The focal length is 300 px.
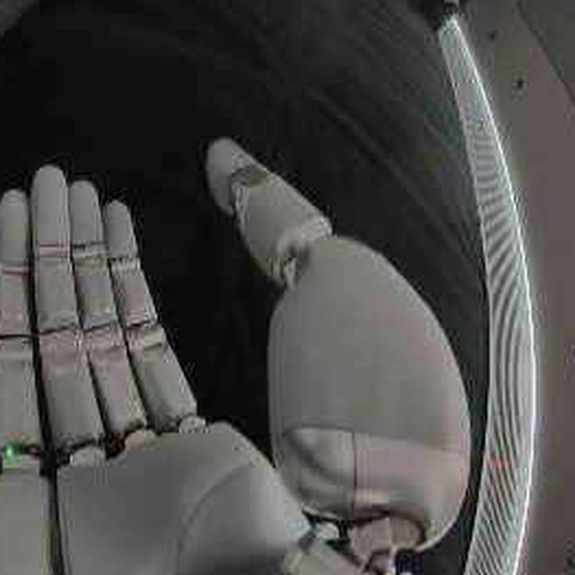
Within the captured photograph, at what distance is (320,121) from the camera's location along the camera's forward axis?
0.821 meters

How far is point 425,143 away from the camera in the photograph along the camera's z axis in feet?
4.008

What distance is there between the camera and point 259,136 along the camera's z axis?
2.212ft

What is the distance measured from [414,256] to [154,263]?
2.607ft

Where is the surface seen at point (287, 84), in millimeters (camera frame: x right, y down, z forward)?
(20, -466, 781)

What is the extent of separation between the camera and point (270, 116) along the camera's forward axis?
27.98 inches

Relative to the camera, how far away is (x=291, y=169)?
27.98 inches

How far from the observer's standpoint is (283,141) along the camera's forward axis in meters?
0.716

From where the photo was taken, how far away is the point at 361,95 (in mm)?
1003

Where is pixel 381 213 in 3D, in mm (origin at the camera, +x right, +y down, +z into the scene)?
(289, -173, 878)

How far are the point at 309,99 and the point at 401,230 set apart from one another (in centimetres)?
42.9

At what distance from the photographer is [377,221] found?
0.853 meters

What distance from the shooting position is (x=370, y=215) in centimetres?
84.3

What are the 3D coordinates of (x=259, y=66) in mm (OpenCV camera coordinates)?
(-57, -491, 733)
